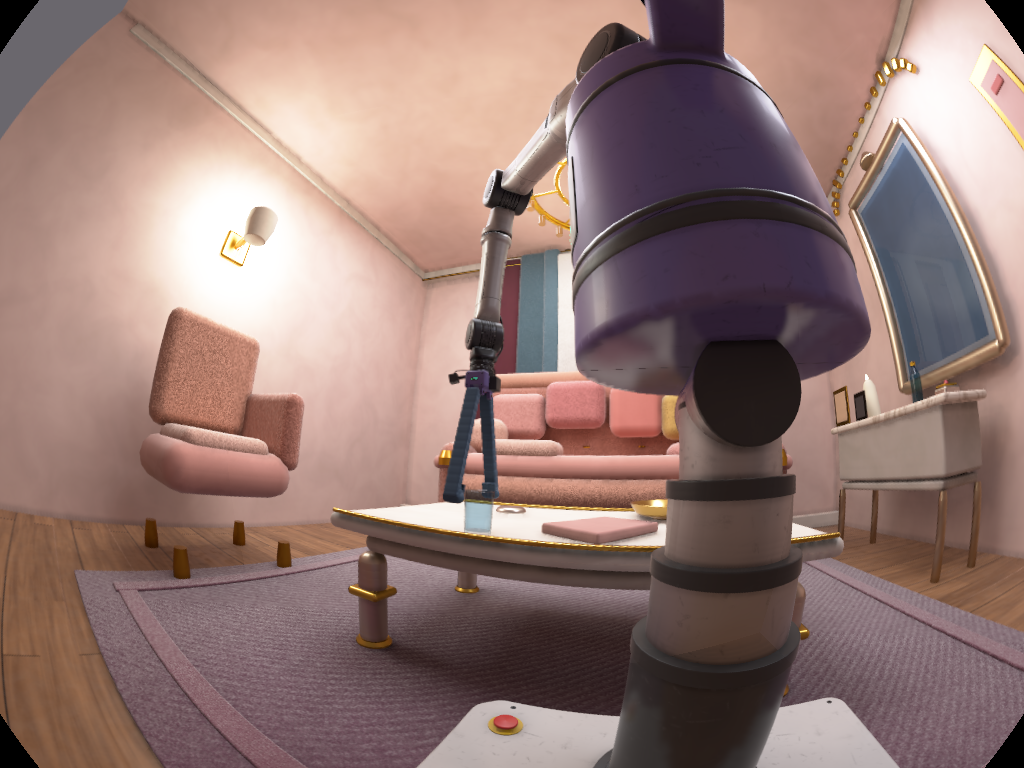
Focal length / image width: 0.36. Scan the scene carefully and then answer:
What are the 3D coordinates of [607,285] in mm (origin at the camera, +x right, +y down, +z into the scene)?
(69, -72, 254)

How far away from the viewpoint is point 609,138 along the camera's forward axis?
269 mm

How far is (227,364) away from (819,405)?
4.720 meters

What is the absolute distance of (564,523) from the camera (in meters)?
0.904

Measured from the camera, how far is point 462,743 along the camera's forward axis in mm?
298

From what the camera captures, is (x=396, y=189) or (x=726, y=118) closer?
(x=726, y=118)

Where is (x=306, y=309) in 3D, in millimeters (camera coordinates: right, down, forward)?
(-1704, -618, 2675)

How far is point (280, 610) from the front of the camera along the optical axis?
95.4 cm

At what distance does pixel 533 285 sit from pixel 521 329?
1.678ft

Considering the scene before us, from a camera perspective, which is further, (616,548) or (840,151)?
(840,151)

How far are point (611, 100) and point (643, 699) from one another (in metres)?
0.541

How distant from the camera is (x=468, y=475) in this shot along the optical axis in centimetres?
243.1

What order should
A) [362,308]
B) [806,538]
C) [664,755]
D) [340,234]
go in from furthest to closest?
[362,308] > [340,234] > [806,538] > [664,755]

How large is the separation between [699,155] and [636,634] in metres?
0.399

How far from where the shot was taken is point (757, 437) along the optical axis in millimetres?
221

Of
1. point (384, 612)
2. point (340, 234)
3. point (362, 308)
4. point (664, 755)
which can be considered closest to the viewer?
point (664, 755)

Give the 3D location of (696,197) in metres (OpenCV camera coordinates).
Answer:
(0.123, -0.125, 0.202)

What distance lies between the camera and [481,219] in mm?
3375

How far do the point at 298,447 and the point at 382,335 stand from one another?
2.267 m

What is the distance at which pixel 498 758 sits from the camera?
0.272 metres

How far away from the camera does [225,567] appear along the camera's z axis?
3.825 feet

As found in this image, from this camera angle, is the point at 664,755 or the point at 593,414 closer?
the point at 664,755

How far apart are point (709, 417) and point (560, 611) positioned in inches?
55.88
